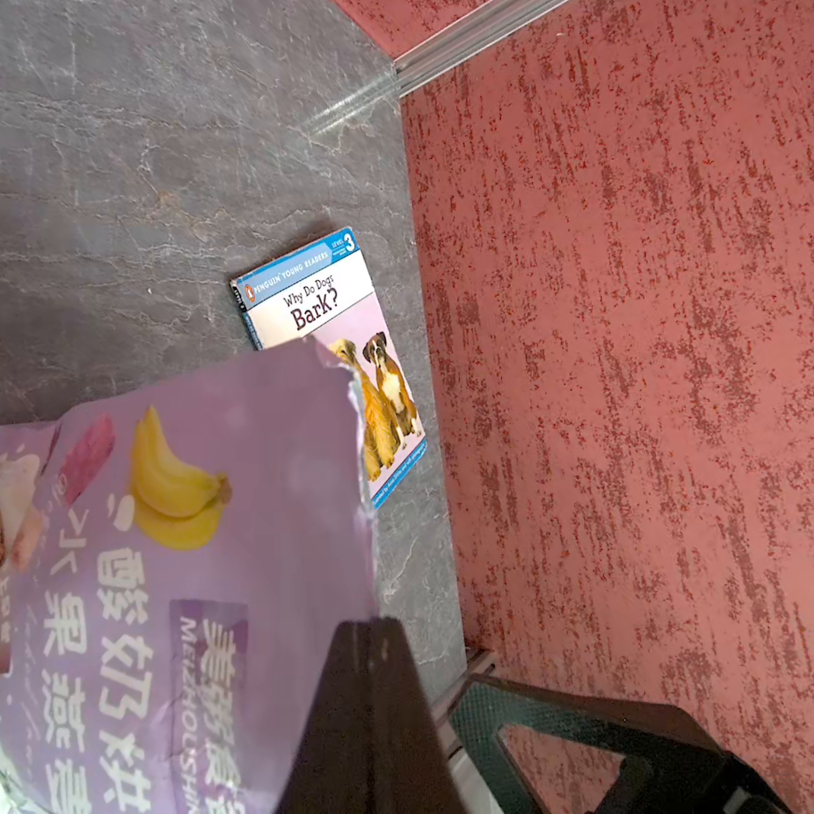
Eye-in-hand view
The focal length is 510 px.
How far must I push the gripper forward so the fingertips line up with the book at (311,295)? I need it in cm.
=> 35.2
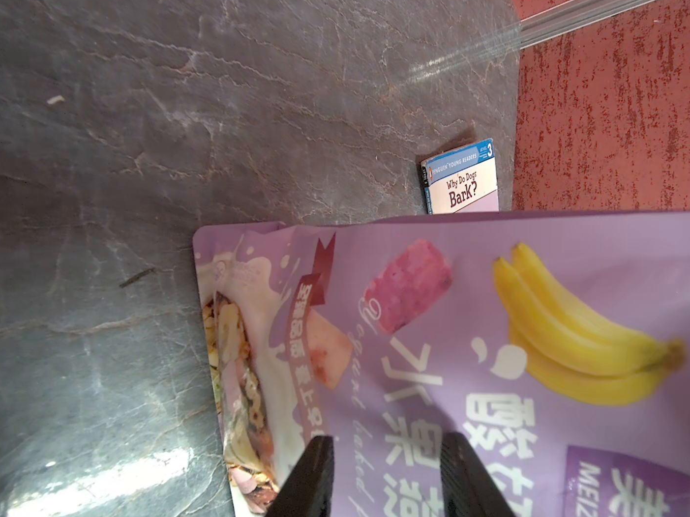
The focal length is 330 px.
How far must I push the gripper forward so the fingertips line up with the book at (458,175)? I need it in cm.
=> 32.3
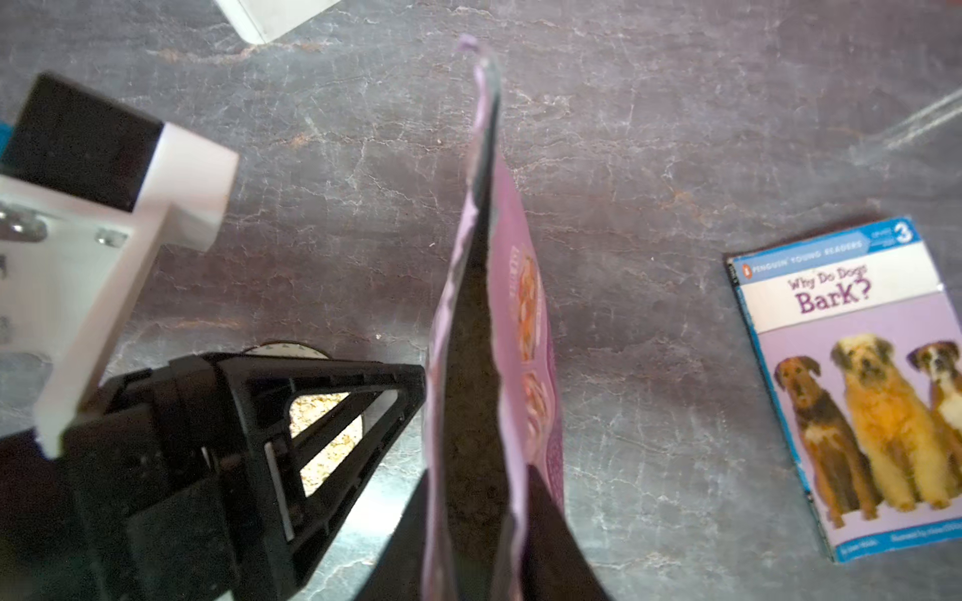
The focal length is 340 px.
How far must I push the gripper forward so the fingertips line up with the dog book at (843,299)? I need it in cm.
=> 19.3
